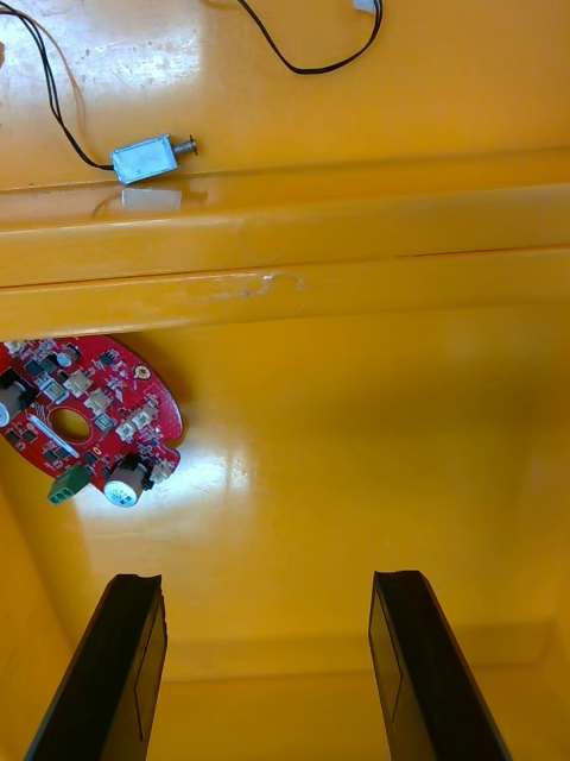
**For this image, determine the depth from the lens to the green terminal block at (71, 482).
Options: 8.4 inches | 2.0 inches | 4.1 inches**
8.4 inches

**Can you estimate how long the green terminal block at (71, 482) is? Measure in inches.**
0.9 inches.

